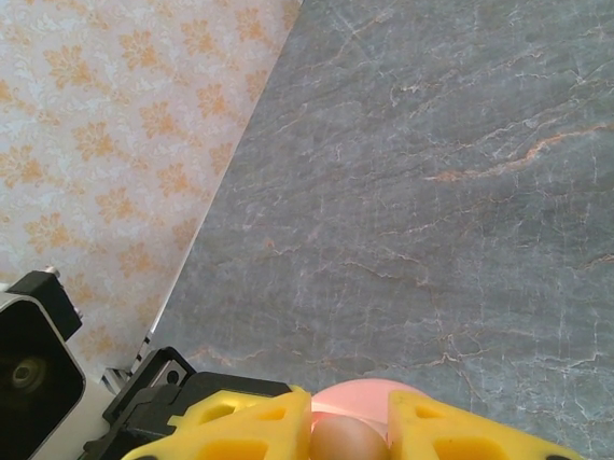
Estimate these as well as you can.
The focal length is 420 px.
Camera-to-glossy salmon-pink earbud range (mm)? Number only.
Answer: 83
